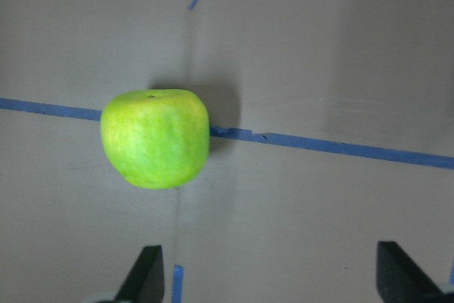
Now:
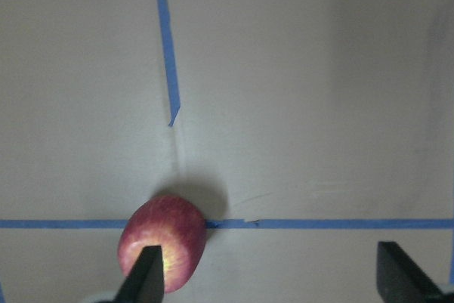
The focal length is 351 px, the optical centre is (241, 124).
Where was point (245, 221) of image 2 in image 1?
[253, 132]
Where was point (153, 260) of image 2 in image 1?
on the gripper
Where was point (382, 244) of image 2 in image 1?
on the gripper
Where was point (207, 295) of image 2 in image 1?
[193, 213]
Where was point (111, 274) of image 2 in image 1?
[88, 176]
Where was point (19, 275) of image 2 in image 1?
out of view
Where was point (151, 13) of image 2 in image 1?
out of view
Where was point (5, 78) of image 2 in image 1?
out of view
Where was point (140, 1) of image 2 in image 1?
out of view
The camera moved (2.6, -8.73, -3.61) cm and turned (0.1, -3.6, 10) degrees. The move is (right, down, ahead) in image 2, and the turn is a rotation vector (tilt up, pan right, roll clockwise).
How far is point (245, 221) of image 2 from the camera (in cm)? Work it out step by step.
In image 1: (253, 132)
Lens distortion: small
Without the rotation = (253, 132) rotated by (-0.1, 3.6, -10) degrees = (276, 129)
Shift in y = 129 - 221 = -92 px
Pixels from centre = 129 - 124 = 5 px
Depth = (focal length * move down - pixels from centre * move ahead) / shift = (351 * (-8.73) - 5 * (-3.61)) / (-92) = (-3064.23 - (-18.05)) / (-92) = -3046.18 / (-92) = 33.1 cm
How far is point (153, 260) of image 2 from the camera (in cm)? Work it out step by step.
In image 1: it moves with the camera, so can't triangulate
Depth by eye ~ 13.2 cm
